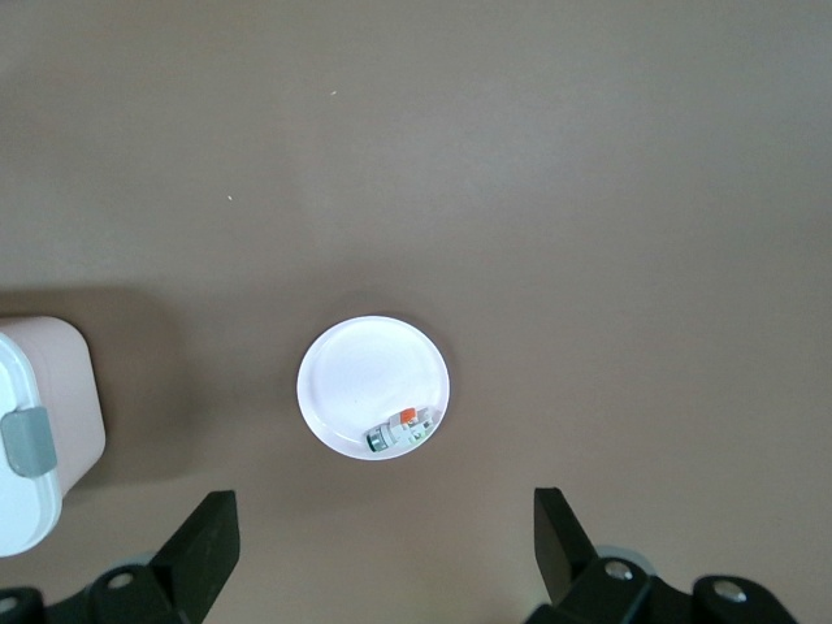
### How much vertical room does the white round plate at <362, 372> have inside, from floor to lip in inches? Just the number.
0.5

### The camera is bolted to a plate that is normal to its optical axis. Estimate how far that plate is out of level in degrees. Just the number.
11

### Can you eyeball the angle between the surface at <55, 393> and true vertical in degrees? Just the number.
12

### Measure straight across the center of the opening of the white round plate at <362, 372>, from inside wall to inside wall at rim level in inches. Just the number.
6.7

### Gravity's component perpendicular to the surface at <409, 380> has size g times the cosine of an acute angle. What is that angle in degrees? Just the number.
2

